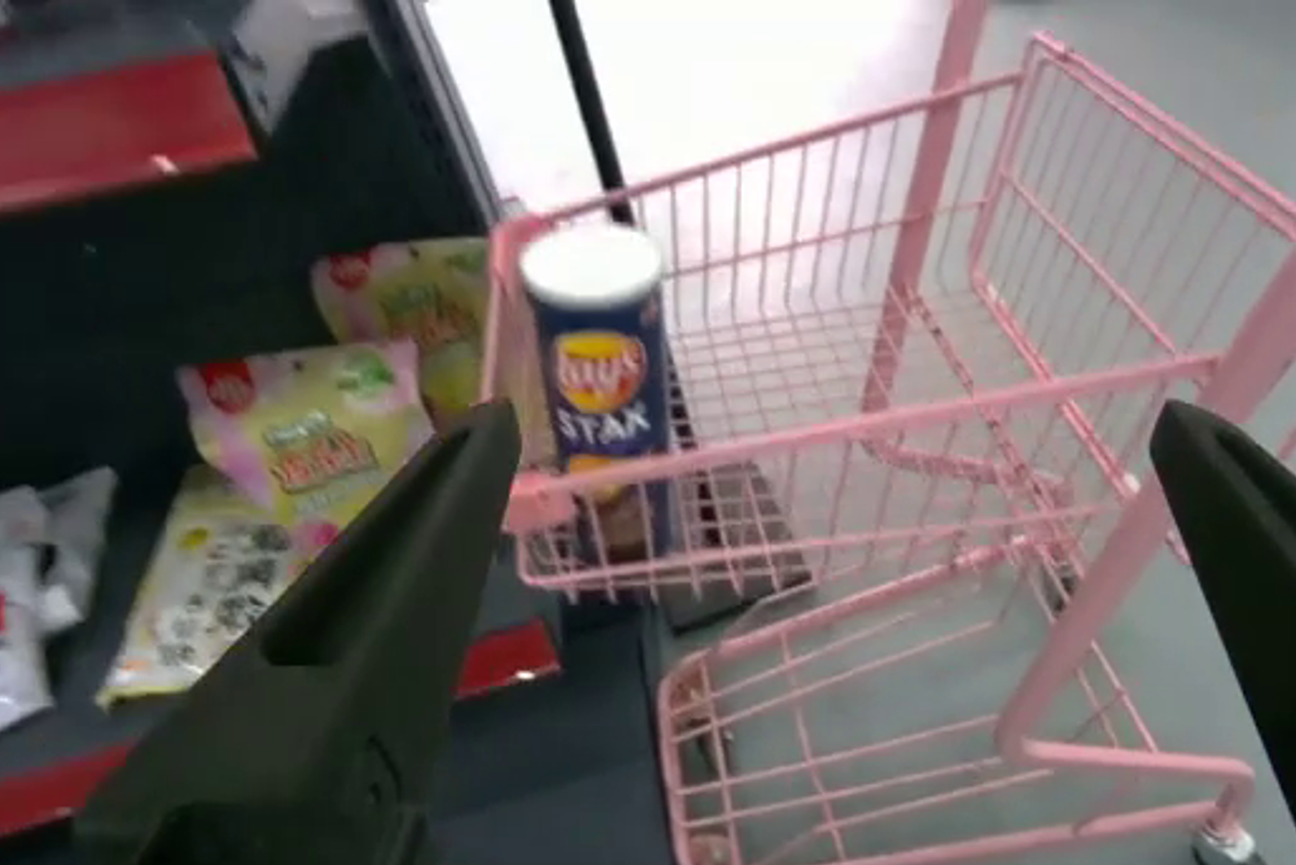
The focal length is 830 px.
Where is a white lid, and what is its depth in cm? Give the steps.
Pixel: (588, 266)
Opposite edges: (520, 267), (661, 267)
Apparent size = 661 - 520 = 141 px
Physical size ≈ 6.6 cm
Distance from the camera = focal length · physical size / apparent size = 830 · 6.6 / 141 = 38.9 cm
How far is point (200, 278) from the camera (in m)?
0.683
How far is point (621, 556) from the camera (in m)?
0.504
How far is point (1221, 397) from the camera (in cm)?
40.8
